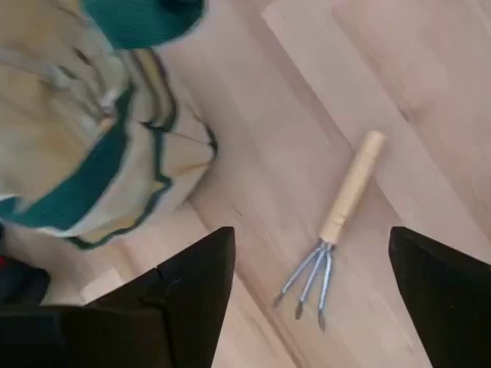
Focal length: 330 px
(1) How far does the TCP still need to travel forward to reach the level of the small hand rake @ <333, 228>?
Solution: ~13 centimeters
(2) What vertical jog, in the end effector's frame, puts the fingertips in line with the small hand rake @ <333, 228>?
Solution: 6 centimeters down
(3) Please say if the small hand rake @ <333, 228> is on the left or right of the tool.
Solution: right
